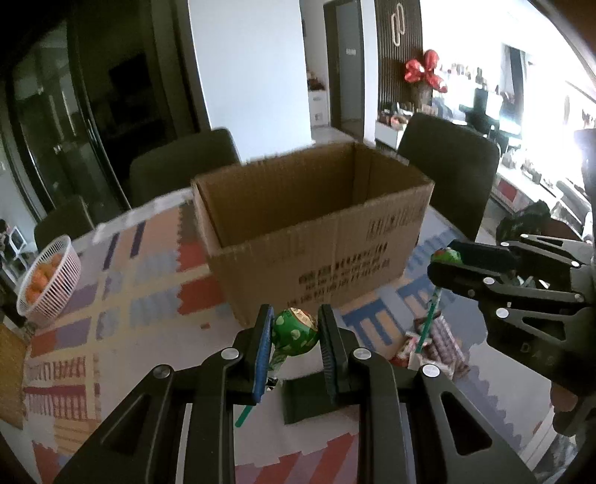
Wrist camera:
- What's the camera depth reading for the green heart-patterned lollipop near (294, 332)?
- Roughly 104 millimetres.
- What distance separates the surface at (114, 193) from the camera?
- About 1169 millimetres.
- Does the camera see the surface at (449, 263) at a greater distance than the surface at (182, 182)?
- Nope
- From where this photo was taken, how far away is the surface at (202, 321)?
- The camera is 285 millimetres from the surface at (202, 321).
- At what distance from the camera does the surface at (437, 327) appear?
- About 237 millimetres.
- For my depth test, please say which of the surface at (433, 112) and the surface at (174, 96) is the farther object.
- I think the surface at (433, 112).
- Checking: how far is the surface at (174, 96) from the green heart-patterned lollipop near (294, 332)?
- Looks like 1508 millimetres.
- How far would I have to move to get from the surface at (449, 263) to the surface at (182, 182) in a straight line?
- roughly 726 millimetres
